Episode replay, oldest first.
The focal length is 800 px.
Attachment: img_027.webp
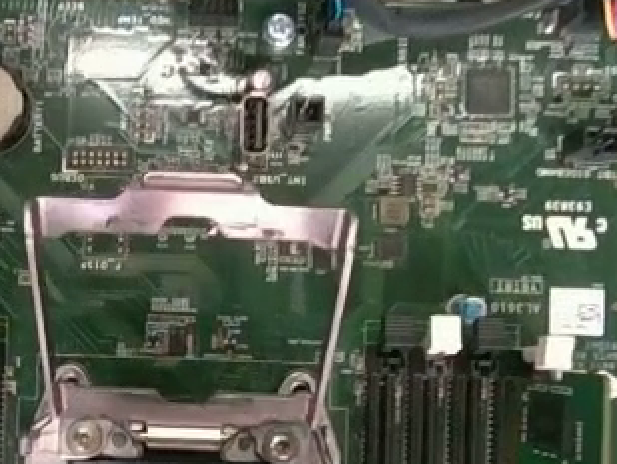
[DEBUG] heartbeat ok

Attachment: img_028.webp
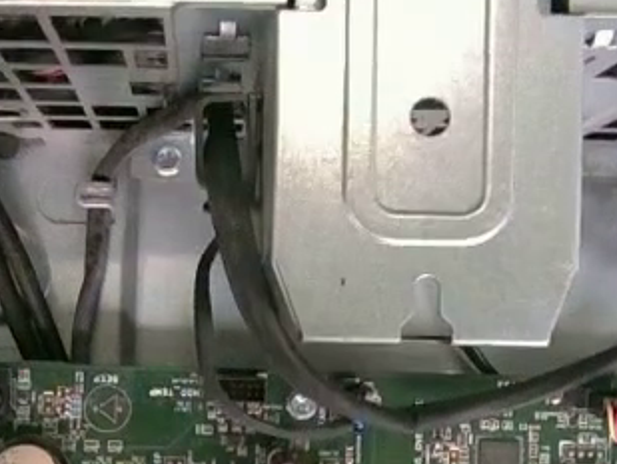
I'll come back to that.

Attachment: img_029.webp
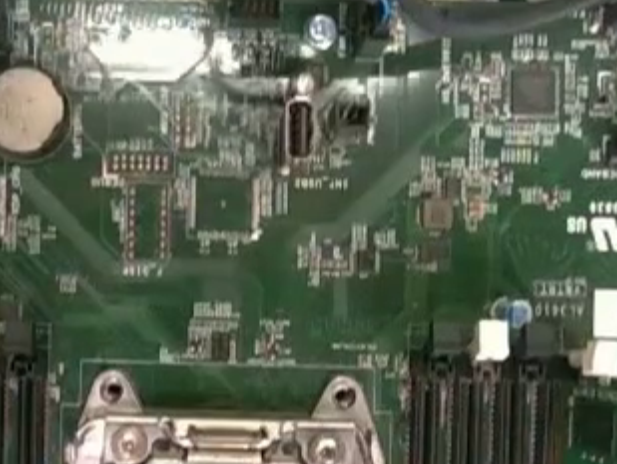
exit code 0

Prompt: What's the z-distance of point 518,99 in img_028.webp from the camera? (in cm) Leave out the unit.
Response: 13.4

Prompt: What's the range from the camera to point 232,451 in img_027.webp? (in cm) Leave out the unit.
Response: 18.1

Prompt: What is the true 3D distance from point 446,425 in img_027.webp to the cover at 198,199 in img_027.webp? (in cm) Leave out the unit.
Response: 8.0

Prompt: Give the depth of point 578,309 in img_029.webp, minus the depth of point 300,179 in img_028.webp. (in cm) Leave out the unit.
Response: 7.5

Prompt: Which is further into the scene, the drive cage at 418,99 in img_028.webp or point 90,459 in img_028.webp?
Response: point 90,459 in img_028.webp

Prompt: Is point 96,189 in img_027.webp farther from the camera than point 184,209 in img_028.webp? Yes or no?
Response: no

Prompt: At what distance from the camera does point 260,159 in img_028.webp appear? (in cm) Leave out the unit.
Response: 14.3

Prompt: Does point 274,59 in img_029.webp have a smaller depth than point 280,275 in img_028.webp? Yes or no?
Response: no

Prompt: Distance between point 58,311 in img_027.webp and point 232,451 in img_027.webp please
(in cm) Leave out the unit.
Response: 5.4

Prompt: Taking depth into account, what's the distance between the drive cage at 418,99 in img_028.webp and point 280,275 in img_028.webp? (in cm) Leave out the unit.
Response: 3.5

